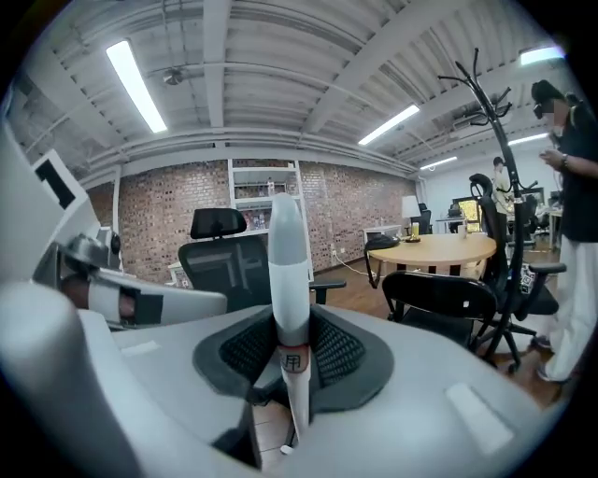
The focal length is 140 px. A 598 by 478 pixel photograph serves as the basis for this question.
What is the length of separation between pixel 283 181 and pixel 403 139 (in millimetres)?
3403

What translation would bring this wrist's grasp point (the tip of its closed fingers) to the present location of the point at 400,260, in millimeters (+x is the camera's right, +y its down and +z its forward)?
(581, 81, 565)

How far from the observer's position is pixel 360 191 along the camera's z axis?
3301 mm

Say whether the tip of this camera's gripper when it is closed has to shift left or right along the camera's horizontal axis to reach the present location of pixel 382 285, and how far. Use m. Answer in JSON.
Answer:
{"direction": "right", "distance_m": 0.379}

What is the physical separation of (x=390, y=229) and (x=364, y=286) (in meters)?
1.74

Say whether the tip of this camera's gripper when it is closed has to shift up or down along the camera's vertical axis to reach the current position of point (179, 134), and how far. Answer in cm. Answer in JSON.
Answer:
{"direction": "up", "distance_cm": 151.5}

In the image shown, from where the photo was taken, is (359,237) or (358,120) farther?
(359,237)

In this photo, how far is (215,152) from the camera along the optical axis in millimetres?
2067

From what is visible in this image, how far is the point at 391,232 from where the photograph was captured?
3148 mm

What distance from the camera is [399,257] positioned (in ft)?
2.32

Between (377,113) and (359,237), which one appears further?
(359,237)

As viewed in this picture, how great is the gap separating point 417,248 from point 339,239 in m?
2.18

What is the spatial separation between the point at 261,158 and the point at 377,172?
11.074 ft

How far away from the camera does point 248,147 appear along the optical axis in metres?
2.29

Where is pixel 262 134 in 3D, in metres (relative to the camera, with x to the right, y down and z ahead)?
(-0.569, -1.685, 2.034)

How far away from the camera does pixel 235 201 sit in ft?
5.46

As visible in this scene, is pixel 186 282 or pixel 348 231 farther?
pixel 348 231

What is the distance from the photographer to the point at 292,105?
182.4 centimetres

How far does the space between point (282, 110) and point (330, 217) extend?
221.2cm

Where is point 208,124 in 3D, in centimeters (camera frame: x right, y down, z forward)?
(-150.4, -191.9, 182.8)

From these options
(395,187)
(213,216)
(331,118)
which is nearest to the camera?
(213,216)

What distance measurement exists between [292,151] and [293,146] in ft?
0.43

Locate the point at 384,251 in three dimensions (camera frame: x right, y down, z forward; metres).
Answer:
(0.622, 0.112, 0.899)

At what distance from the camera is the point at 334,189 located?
298.0 cm

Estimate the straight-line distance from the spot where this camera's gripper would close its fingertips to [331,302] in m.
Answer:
1.82

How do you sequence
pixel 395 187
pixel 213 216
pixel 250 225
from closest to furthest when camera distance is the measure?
pixel 213 216
pixel 250 225
pixel 395 187

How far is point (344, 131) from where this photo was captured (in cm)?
262.4
